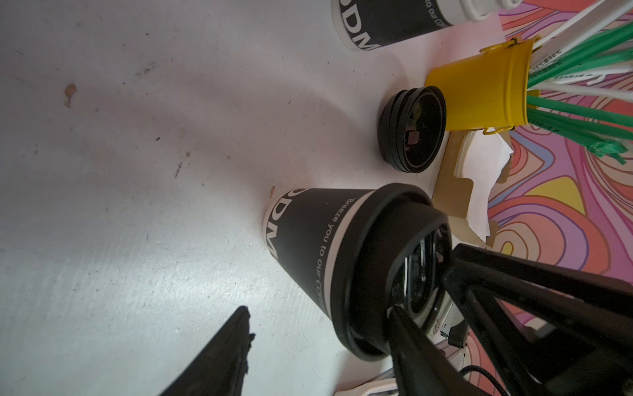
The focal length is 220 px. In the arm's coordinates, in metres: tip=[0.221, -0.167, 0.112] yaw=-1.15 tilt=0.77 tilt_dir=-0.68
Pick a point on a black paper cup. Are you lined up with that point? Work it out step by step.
Black paper cup: at (328, 228)
Spot straight below the gripper: (231, 249)
Offset right in the picture ~ 0.019 m
Offset up in the picture ~ 0.031 m
Picture right, in the arm's axes = (cos(yaw), sin(yaw)) = (cos(-1.15), sin(-1.15)) = (0.408, -0.913)
Picture up, in the arm's axes = (-sin(yaw), cos(yaw)) = (0.913, 0.408)
Move = offset right * picture right + offset up * picture up = 0.019 * (0.408, -0.913) + 0.031 * (0.913, 0.408) = (0.036, -0.005) m
Goal = tip + move = (0.221, -0.167) + (0.036, -0.005) = (0.257, -0.172) m
Length of the move = sqrt(0.036**2 + (-0.005)**2) = 0.036 m
Lined up (within 0.02 m)? 0.036 >= 0.02, so no
